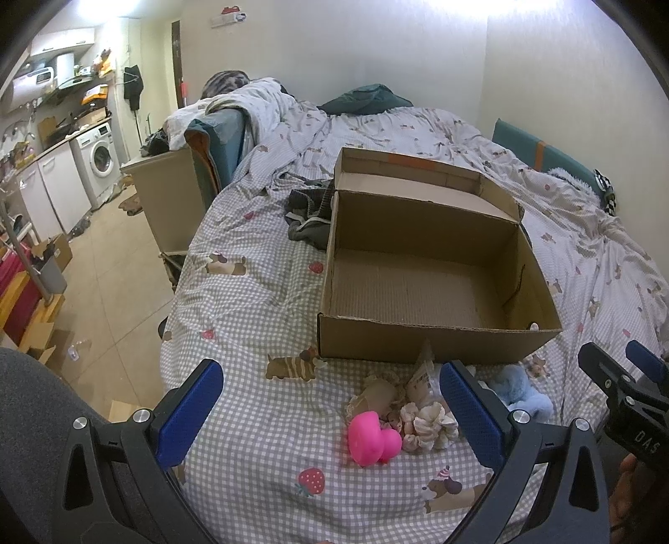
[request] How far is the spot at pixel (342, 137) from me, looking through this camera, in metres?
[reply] 0.977 metres
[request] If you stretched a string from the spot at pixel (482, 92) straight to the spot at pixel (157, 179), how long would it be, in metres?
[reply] 2.079 metres
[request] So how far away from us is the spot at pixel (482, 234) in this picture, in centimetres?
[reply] 33.7 centimetres
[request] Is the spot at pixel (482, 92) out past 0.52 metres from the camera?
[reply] yes
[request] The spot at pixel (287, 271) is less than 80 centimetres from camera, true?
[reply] yes
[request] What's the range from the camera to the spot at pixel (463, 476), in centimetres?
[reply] 16.8 centimetres
